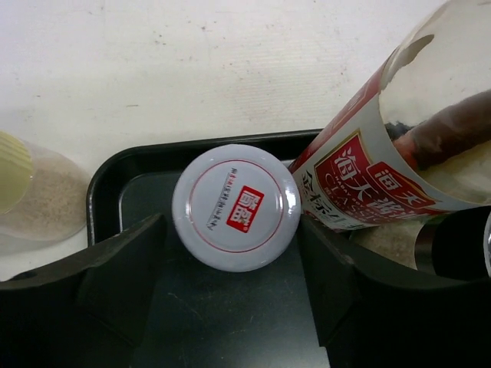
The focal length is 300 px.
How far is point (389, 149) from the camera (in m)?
0.097
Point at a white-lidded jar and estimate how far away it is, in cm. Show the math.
Location: (235, 199)
Endpoints: (179, 179), (292, 236)
Size in the image = √((292 − 179)² + (236 − 179)²) = 127 px
Actual size ≈ 6.1 cm
Depth = focal length × actual size ÷ size in the image = 300 × 6.1 ÷ 127 = 14.4 cm
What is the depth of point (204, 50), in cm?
26.8
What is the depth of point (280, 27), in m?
0.282
